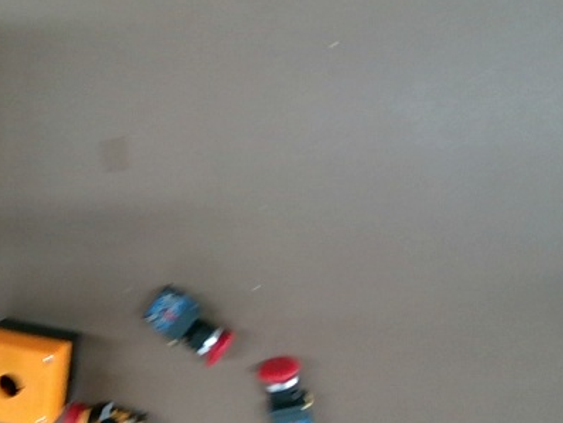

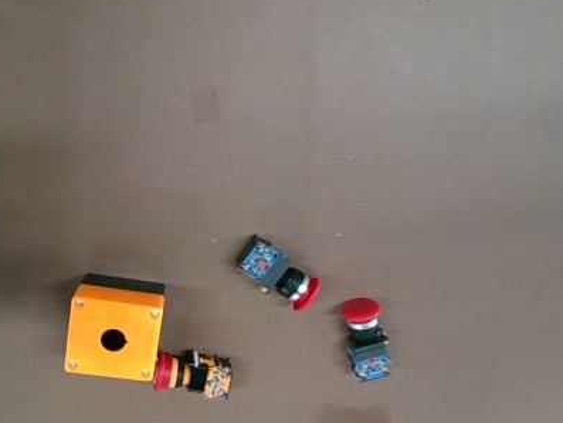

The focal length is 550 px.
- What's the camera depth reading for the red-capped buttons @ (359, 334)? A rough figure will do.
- About 21 inches
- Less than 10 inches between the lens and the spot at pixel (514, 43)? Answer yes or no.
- No
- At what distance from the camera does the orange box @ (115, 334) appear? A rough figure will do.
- About 19 inches
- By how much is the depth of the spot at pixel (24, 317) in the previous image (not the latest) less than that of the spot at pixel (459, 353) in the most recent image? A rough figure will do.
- 3 inches
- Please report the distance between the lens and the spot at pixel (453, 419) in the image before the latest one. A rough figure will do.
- About 21 inches
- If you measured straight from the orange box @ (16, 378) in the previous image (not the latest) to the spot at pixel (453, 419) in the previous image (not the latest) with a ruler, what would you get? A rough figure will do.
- About 16 inches
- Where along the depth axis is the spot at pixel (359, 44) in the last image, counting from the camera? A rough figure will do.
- About 20 inches
